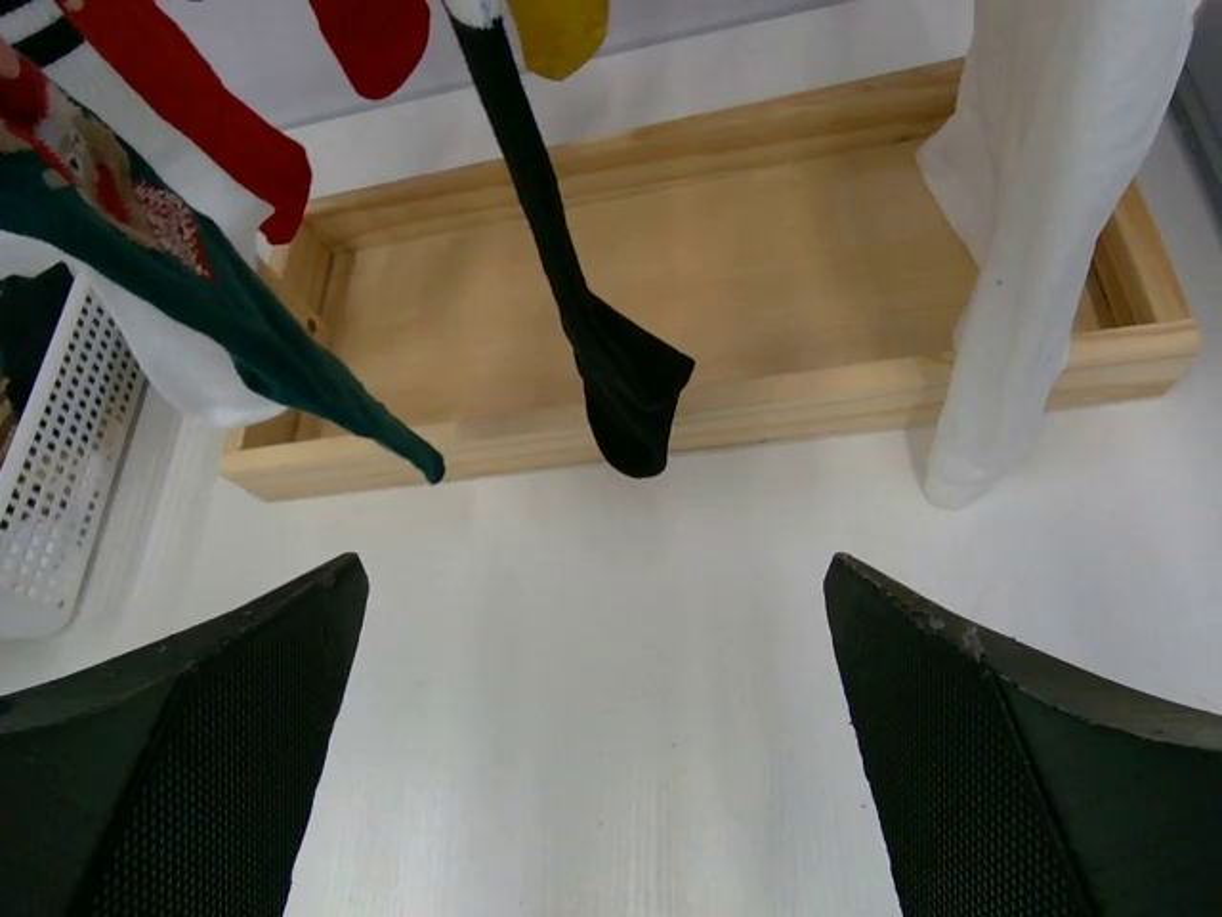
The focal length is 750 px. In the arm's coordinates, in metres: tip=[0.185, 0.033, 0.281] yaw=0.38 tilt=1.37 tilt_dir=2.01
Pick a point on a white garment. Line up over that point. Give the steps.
White garment: at (1066, 86)
Spot straight below the gripper: (738, 748)
Error right in the image ≈ 0.131 m
Error up in the image ≈ 0.144 m
Image right, in the arm's axes = (cos(yaw), sin(yaw)) = (cos(0.38), sin(0.38)) = (0.929, 0.371)
Image up, in the arm's axes = (-sin(yaw), cos(yaw)) = (-0.371, 0.929)
Move = error right × image right + error up × image up = 0.131 × (0.929, 0.371) + 0.144 × (-0.371, 0.929) = (0.068, 0.182) m
New position = tip + move = (0.185, 0.033) + (0.068, 0.182) = (0.253, 0.215) m
Length of the move = √(0.068² + 0.182²) = 0.194 m
Lined up already (within 0.02 m)? 0.194 ≥ 0.02, so no
